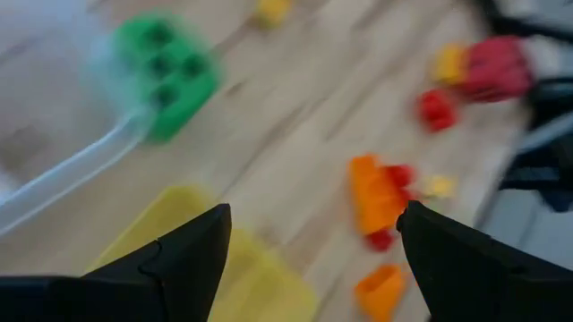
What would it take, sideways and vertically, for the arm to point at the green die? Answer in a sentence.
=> Shift 10.5 centimetres left and 5.8 centimetres up.
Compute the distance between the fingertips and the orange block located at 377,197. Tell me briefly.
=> 26.9 centimetres from the fingertips.
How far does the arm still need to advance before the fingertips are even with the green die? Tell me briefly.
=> Around 13.7 centimetres forward.
